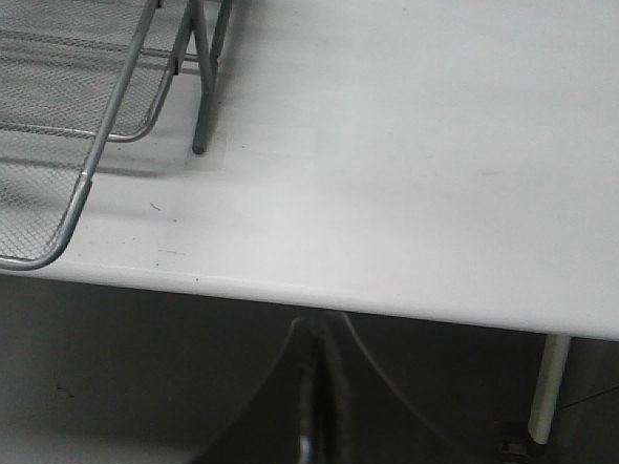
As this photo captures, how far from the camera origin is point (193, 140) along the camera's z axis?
0.42 metres

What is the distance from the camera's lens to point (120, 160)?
0.42m

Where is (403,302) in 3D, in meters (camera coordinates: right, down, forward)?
(0.068, 0.051, 0.374)

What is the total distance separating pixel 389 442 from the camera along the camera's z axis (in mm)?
68

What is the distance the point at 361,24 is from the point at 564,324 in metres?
0.33

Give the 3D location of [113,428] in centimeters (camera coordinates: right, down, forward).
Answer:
(-38.4, 38.6, 104.2)

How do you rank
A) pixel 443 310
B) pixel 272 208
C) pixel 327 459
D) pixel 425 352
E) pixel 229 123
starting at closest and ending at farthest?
pixel 327 459 → pixel 443 310 → pixel 272 208 → pixel 229 123 → pixel 425 352

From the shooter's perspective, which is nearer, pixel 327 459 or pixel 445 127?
pixel 327 459

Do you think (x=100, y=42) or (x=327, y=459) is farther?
(x=100, y=42)

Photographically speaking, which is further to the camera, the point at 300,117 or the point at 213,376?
the point at 213,376

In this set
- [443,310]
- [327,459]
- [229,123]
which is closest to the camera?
[327,459]

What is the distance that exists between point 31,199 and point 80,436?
79.7cm

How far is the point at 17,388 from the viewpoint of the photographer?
1080mm

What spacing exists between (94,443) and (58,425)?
0.282 ft

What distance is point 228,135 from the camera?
0.44 metres

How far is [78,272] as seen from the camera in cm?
38.0

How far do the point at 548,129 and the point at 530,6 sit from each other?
0.16 meters

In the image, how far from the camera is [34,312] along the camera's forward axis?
1.14 m

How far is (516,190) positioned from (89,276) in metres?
0.34

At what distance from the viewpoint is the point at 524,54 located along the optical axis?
49.1 cm

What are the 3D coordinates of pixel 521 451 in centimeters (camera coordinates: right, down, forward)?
(39.6, 40.9, 98.2)

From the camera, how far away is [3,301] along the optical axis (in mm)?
1145

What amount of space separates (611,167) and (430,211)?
164mm
